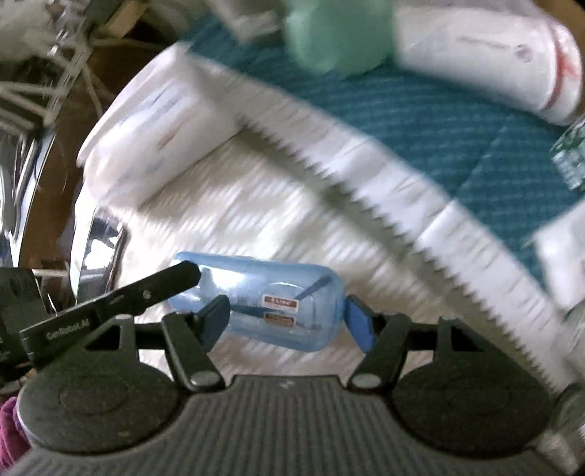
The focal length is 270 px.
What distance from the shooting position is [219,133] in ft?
0.663

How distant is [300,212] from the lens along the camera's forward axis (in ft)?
0.638

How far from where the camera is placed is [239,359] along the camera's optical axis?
20.6 cm

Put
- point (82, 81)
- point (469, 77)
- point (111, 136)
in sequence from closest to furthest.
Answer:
point (469, 77)
point (111, 136)
point (82, 81)

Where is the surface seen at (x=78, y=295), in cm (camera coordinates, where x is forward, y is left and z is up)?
(28.6, 28.7, -7.4)

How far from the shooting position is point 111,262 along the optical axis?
26.1 cm

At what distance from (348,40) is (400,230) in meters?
0.140

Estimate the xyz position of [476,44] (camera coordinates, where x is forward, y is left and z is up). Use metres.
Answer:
(0.109, -0.123, 0.129)

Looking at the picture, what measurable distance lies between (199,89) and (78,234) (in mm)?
279

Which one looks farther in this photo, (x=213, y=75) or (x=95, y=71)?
(x=95, y=71)

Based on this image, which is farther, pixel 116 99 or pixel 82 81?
pixel 82 81

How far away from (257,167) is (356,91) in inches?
3.92

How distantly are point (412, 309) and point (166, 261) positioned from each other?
0.684 feet

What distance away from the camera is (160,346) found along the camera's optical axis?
80mm

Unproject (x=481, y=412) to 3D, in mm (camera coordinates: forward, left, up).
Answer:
(38, -42, -37)

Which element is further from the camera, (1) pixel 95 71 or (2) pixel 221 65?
(1) pixel 95 71

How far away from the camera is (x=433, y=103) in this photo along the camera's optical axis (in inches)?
6.47

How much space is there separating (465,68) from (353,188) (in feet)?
0.416

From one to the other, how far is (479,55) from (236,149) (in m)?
0.204

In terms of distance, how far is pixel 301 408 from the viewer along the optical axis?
0.159 ft

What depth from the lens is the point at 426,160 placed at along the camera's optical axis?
167 mm

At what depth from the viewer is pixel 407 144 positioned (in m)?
0.172

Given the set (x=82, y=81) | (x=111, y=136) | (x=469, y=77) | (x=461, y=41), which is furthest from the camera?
(x=82, y=81)
